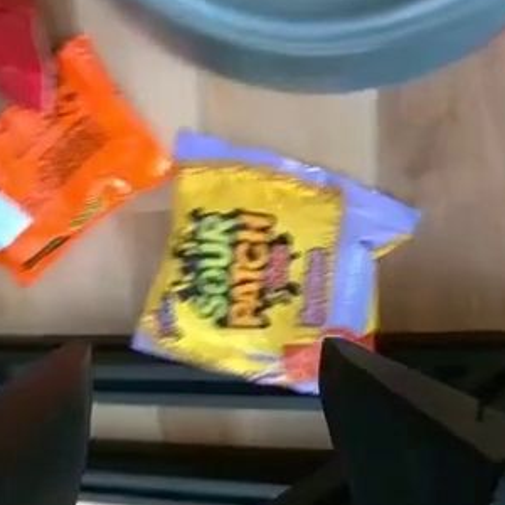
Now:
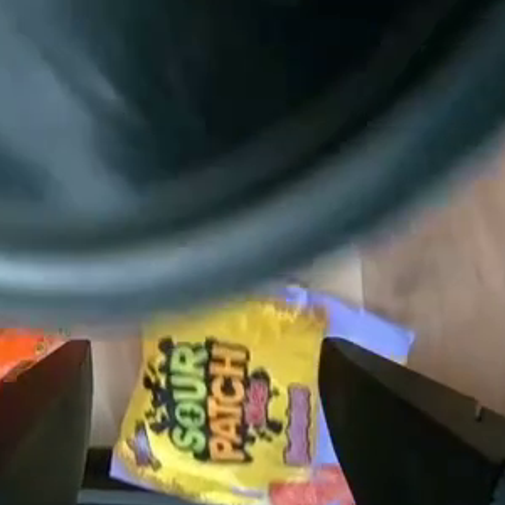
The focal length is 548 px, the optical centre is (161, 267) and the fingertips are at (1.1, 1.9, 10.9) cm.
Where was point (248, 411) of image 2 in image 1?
[269, 275]
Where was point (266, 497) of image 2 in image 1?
[279, 361]
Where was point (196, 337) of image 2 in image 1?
[224, 207]
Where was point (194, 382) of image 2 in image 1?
[220, 249]
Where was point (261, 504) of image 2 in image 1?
[274, 369]
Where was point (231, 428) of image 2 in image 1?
[252, 293]
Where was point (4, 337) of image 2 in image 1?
[44, 209]
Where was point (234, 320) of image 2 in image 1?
[260, 193]
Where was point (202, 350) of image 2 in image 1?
[230, 219]
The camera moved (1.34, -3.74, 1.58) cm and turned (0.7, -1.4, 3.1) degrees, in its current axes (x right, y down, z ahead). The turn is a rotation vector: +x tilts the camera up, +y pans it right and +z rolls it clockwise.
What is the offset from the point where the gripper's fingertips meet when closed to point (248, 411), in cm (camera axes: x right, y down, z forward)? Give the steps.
Same point in image 1: (269, 275)
Lens distortion: small
Without the rotation = (269, 275) rotated by (-0.7, 1.4, -3.1) degrees = (283, 276)
Shift in y = 276 - 411 = -135 px
Pixels from centre = 276 - 267 = 9 px
Depth = (focal length * move down - pixels from centre * move ahead) / shift = (548 * (-3.74) - 9 * 1.58) / (-135) = (-2049.52 - 14.22) / (-135) = -2063.74 / (-135) = 15.3 cm
Right of the camera = (x - centre x) * depth / focal length = (248 - 161) * 15.3 / 548 = 2.4 cm
Down from the camera = (y - centre y) * depth / focal length = (411 - 267) * 15.3 / 548 = 4.0 cm
From the fingertips = (right, down, depth) - fingertips = (2.4, 4.0, 15.3) - (1.1, 1.9, 10.9) = (1.3, 2.1, 4.4) cm
Between the fingers? no
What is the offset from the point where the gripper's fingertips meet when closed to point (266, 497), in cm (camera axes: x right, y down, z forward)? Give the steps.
Same point in image 1: (279, 361)
Lens distortion: small
Without the rotation = (279, 361) rotated by (-0.7, 1.4, -3.1) degrees = (298, 362)
Shift in y = 362 - 497 = -135 px
Pixels from centre = 362 - 267 = 95 px
Depth = (focal length * move down - pixels from centre * move ahead) / shift = (548 * (-3.74) - 95 * 1.58) / (-135) = (-2049.52 - 150.1) / (-135) = -2199.62 / (-135) = 16.3 cm
Right of the camera = (x - centre x) * depth / focal length = (266 - 161) * 16.3 / 548 = 3.1 cm
Down from the camera = (y - centre y) * depth / focal length = (497 - 267) * 16.3 / 548 = 6.8 cm
From the fingertips = (right, down, depth) - fingertips = (3.1, 6.8, 16.3) - (1.1, 1.9, 10.9) = (2.0, 4.9, 5.4) cm
Between the fingers? no
